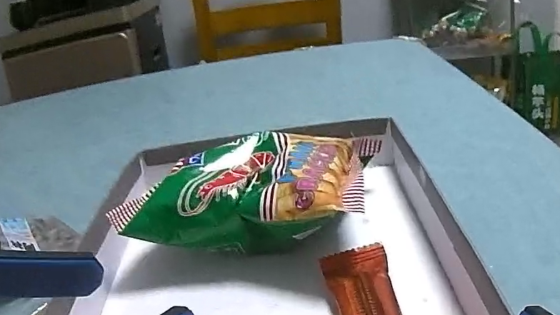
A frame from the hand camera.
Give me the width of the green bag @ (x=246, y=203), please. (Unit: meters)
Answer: That'd be about 0.066 m.
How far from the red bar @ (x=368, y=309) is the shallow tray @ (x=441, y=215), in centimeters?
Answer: About 6.7 cm, straight-line.
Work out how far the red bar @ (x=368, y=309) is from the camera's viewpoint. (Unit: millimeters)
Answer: It's about 227 mm away.
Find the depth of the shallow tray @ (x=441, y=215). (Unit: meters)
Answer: It's about 0.267 m away.
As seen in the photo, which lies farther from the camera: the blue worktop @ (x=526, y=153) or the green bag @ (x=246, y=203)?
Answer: It would be the blue worktop.
